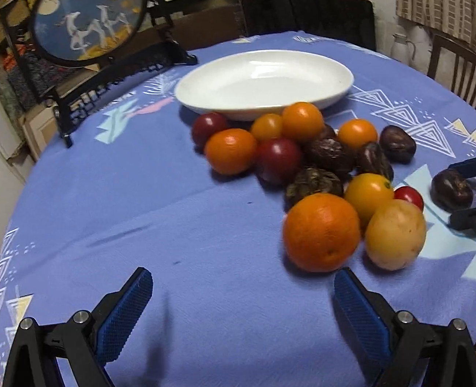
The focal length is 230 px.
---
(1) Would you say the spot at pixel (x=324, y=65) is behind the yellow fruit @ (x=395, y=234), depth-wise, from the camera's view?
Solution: yes
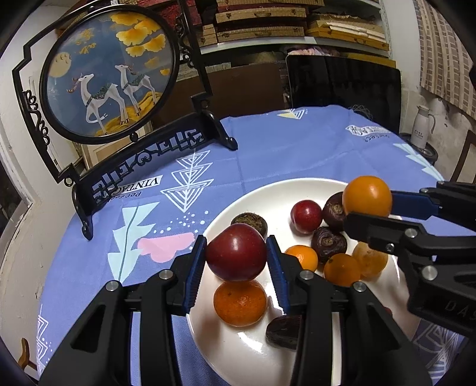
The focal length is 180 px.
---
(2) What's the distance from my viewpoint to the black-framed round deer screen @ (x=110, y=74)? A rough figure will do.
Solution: around 23 centimetres
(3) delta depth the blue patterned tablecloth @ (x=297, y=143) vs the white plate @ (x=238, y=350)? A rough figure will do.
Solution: around 25 centimetres
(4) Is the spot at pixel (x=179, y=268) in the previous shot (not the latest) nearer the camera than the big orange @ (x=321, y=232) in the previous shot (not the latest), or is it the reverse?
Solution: the big orange @ (x=321, y=232) in the previous shot (not the latest)
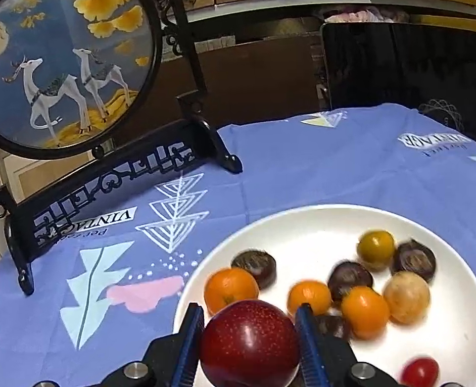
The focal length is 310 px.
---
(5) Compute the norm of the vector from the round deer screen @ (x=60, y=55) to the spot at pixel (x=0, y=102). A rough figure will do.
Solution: around 10 centimetres
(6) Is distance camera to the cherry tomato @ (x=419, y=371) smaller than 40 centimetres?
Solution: yes
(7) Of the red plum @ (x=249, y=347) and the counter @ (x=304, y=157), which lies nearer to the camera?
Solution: the red plum
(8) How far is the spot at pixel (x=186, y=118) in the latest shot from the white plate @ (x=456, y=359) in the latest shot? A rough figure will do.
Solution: around 49 centimetres
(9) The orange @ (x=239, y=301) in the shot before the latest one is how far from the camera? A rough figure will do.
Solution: around 13 centimetres
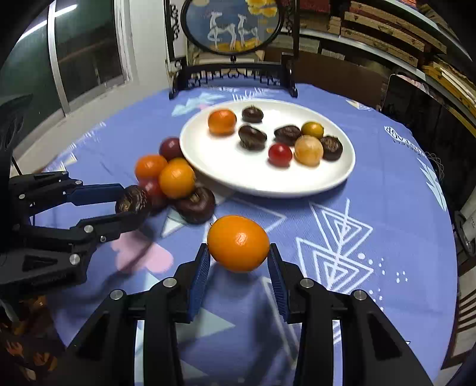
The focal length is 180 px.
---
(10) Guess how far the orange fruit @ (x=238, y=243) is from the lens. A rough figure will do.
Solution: around 10 centimetres
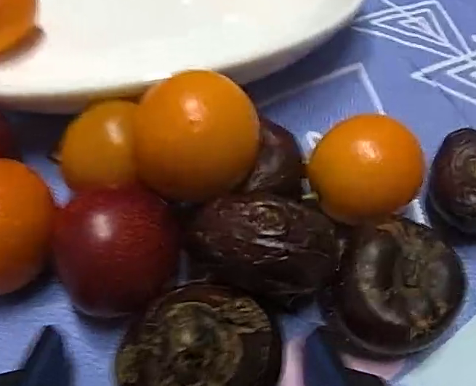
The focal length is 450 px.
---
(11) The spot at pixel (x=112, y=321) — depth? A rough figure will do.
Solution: around 13 centimetres
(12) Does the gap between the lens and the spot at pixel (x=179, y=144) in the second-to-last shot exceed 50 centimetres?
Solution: no
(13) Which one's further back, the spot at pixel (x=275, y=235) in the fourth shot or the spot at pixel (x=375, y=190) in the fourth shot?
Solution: the spot at pixel (x=375, y=190) in the fourth shot
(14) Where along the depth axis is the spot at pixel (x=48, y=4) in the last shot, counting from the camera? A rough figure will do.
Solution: around 24 centimetres
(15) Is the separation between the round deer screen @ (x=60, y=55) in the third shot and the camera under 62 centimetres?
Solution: yes
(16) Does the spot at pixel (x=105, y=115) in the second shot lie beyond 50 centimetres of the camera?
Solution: no
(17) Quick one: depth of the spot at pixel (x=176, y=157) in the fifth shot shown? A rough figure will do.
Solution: around 11 centimetres
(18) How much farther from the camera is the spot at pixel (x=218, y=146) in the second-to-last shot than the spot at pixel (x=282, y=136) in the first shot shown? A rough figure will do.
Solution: 8 centimetres
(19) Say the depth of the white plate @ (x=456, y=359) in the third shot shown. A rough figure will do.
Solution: around 16 centimetres
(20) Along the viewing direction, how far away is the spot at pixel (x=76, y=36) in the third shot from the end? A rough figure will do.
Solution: around 36 centimetres
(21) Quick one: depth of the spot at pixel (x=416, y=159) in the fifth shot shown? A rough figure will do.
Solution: around 14 centimetres
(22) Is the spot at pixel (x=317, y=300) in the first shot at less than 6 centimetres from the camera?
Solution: no
